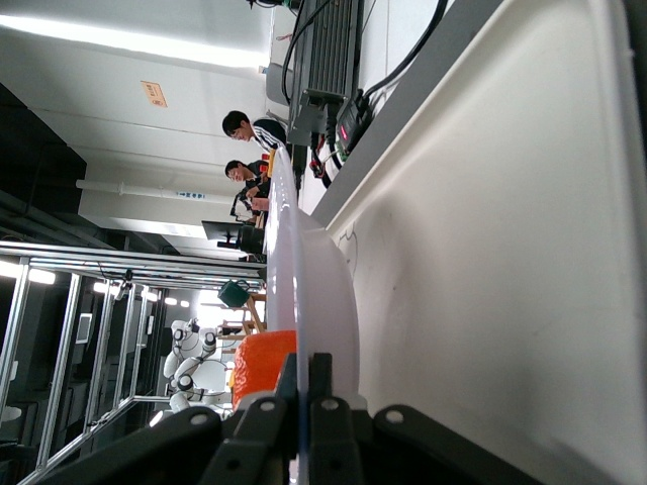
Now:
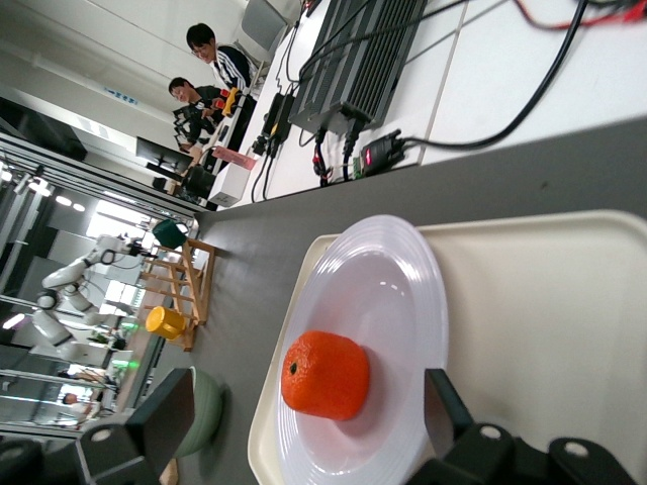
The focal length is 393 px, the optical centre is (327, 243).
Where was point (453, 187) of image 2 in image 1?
[405, 108]
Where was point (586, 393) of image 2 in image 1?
[565, 251]
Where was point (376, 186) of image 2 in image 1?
[356, 157]
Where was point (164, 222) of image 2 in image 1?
[225, 285]
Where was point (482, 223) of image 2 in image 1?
[419, 117]
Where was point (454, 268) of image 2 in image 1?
[415, 188]
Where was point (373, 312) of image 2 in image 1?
[368, 284]
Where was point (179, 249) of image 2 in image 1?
[245, 305]
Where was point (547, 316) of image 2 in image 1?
[502, 179]
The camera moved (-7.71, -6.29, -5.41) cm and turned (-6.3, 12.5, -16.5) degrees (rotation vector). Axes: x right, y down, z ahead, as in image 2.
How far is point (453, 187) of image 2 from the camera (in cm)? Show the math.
In image 1: (405, 108)
Lens distortion: small
With the camera's turn undone = (405, 108) rotated by (6.3, -12.5, 16.5) degrees = (362, 79)
Disparity in y = 79 - 187 = -108 px
Pixels from centre = 79 - 243 = -164 px
Depth = (focal length × move down - pixels from centre × move ahead) / disparity = (393 × (-6.29) - (-164) × (-5.41)) / (-108) = (-2471.97 - 887.24) / (-108) = -3359.21 / (-108) = 31.1 cm
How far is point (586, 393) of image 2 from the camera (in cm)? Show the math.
In image 1: (565, 251)
Lens distortion: small
With the camera's turn undone = (565, 251) rotated by (6.3, -12.5, 16.5) degrees = (456, 259)
Disparity in y = 259 - 393 = -134 px
Pixels from centre = 259 - 243 = 16 px
Depth = (focal length × move down - pixels from centre × move ahead) / disparity = (393 × (-6.29) - 16 × (-5.41)) / (-134) = (-2471.97 - (-86.56)) / (-134) = -2385.41 / (-134) = 17.8 cm
